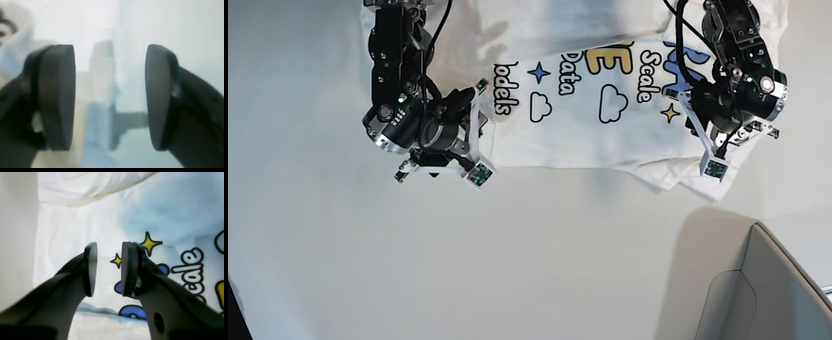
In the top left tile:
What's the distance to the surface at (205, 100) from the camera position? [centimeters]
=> Maybe 7.5 cm.
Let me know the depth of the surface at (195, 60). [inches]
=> That's 7.1 in.
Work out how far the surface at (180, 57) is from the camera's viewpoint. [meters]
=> About 0.179 m.
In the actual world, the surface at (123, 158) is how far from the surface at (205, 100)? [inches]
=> Best guess: 5.2 in.
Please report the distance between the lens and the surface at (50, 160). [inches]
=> The surface at (50, 160) sits about 7.2 in away.
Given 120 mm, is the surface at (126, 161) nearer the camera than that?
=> Nope
